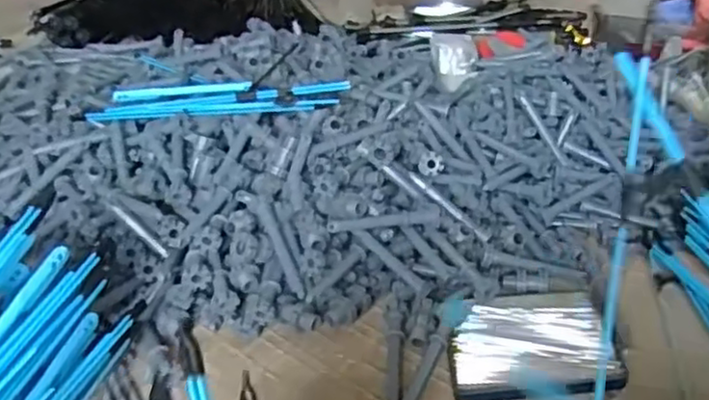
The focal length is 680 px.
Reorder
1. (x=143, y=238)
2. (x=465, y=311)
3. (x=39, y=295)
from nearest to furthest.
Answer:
(x=39, y=295)
(x=465, y=311)
(x=143, y=238)

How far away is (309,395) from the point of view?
517mm

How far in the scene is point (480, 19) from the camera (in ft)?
3.244

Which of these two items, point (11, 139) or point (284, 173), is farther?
point (11, 139)

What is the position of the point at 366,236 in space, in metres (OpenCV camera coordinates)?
(0.012, 0.031, 0.595)

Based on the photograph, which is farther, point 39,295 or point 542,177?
point 542,177

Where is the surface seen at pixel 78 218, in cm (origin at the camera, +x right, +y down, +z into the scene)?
(-23.1, 1.3, 61.0)

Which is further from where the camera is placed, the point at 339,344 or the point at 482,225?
the point at 482,225

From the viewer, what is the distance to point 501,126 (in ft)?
2.258

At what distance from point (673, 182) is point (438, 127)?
0.242 metres

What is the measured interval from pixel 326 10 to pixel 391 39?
262 millimetres

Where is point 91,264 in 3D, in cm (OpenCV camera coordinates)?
(-17.2, 4.1, 48.0)

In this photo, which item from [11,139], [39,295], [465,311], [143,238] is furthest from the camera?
[11,139]

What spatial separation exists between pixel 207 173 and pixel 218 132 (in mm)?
55

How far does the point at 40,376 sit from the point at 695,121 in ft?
2.148

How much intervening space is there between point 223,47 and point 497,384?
52.1cm

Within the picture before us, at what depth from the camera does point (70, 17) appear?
41.48 inches

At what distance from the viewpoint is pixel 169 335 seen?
56.2 cm

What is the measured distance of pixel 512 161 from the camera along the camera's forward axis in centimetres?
66.6

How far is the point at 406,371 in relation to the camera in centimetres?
51.1

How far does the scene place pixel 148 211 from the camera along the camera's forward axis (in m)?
0.609

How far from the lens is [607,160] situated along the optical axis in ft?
2.198

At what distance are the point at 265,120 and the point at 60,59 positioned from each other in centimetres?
49.5
